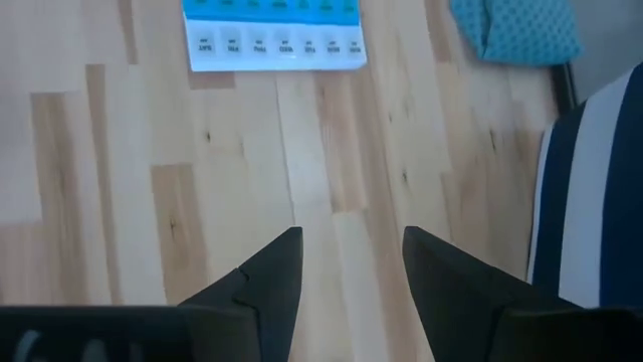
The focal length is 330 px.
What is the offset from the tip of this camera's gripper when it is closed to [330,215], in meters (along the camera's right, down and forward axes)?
(-0.001, 0.018, 0.259)

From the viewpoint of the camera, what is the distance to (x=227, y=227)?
12.98 inches

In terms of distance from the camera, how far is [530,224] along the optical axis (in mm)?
467

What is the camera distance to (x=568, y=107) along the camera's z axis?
49.9 cm

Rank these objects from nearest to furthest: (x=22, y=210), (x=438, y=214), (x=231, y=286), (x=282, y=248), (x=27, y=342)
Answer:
(x=27, y=342)
(x=231, y=286)
(x=282, y=248)
(x=22, y=210)
(x=438, y=214)

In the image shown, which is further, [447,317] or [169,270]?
[169,270]

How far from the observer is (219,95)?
0.340 m

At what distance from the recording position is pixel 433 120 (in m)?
0.428

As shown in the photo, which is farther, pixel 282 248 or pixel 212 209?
pixel 212 209

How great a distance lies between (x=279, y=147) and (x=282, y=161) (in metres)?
0.016

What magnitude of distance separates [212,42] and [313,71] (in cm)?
11.8

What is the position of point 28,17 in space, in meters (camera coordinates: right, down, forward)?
(-0.262, -0.148, 0.290)

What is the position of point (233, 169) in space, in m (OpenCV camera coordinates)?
(-0.091, -0.014, 0.337)

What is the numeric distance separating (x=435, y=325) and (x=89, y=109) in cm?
34.2

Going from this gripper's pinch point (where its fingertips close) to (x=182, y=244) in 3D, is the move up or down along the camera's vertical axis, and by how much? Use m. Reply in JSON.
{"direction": "down", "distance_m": 0.041}

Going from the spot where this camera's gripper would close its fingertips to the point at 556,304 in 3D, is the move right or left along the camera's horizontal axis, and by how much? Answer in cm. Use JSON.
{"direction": "right", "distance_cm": 3.2}

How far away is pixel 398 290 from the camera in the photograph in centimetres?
38.8

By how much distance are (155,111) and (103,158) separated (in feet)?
0.209

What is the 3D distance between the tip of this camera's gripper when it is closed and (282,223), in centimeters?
24.7

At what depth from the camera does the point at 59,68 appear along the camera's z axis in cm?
29.4

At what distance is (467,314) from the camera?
2.66 inches

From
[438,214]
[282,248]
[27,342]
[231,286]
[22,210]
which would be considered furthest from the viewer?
[438,214]

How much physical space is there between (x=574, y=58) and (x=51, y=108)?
0.652 m

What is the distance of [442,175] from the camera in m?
0.425

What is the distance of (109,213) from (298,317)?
0.692ft

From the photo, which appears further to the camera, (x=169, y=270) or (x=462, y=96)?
(x=462, y=96)

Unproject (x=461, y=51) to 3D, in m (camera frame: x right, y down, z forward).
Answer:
(0.197, -0.184, 0.456)
